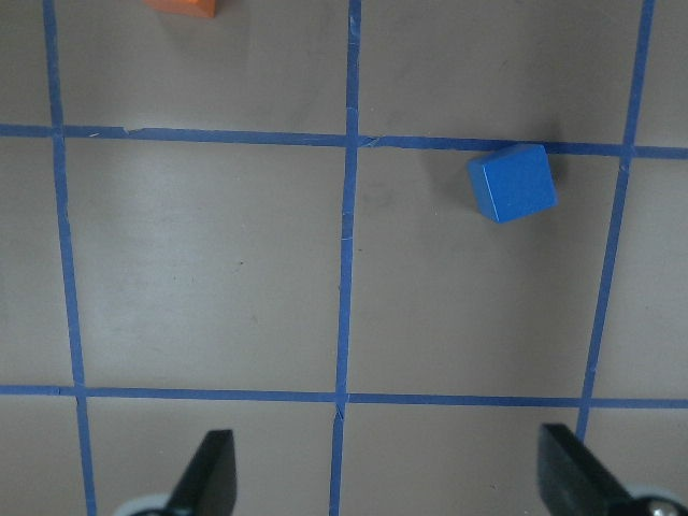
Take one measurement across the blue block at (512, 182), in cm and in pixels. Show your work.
Real size ≈ 6.2 cm
Opposite edges: (475, 195), (549, 170)
Size in the image = √((549 - 475)² + (195 - 170)²) = 78 px
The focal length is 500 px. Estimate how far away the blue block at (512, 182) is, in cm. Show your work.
Depth = focal length × real size / size in the image = 500 × 6.2 / 78 = 39.7 cm
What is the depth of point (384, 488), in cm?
50.2
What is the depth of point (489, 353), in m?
0.471
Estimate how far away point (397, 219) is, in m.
0.440
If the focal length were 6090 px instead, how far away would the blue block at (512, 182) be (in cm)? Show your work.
Depth = focal length × real size / size in the image = 6090 × 6.2 / 78 = 484.1 cm
